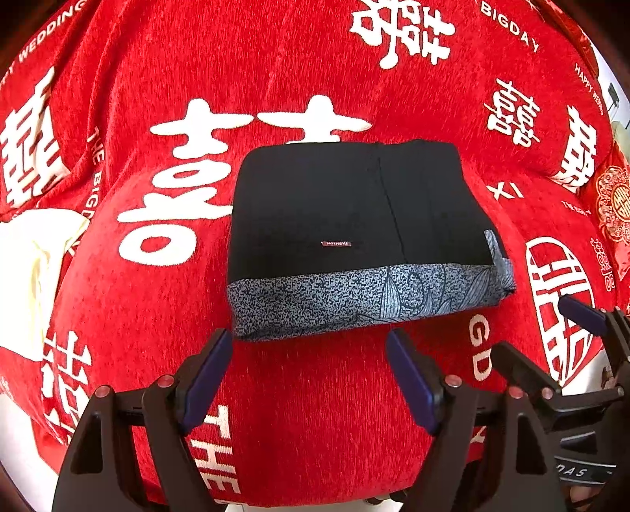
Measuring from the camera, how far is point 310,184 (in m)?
0.21

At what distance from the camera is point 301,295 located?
0.16 meters

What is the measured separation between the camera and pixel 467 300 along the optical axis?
16.3 cm

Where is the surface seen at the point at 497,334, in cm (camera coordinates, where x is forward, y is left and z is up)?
(20.5, -21.2, -7.4)

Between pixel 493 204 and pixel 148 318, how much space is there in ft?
1.78

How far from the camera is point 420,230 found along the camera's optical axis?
0.19 m

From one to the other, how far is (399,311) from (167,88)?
16.88 inches

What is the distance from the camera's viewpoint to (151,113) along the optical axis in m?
0.28

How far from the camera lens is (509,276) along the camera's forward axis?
18.9 cm

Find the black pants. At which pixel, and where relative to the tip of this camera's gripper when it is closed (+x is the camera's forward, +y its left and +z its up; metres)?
(347, 213), offset (0.064, -0.031, 0.080)

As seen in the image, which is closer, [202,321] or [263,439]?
[263,439]

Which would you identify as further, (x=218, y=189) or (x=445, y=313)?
(x=218, y=189)

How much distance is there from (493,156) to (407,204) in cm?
42.4

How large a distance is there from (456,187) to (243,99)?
1.022 feet

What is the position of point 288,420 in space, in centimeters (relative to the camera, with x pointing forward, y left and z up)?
(17.0, 1.7, -12.4)

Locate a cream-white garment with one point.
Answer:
(36, 268)

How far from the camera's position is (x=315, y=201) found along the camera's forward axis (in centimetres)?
20.1

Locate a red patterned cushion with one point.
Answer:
(614, 213)

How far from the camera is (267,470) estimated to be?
0.486 ft

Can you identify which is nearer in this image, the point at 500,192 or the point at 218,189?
the point at 218,189
